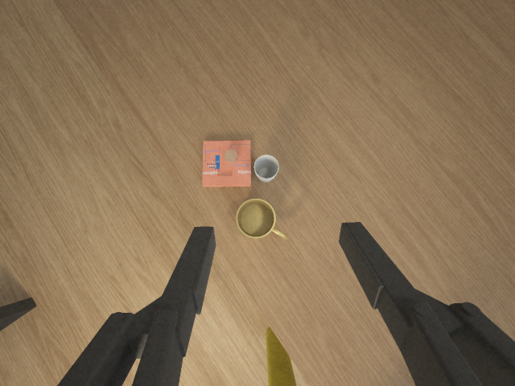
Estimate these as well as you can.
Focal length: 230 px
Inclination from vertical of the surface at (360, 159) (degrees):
90
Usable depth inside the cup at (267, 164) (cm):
6.9
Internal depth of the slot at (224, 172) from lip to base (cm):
0.5
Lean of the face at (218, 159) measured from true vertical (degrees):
90
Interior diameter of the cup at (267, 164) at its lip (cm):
4.7
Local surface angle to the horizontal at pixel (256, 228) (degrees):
0
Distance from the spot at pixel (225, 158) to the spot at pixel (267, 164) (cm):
9.3
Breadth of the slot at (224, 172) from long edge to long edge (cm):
1.7
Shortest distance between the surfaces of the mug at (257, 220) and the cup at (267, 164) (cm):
4.1
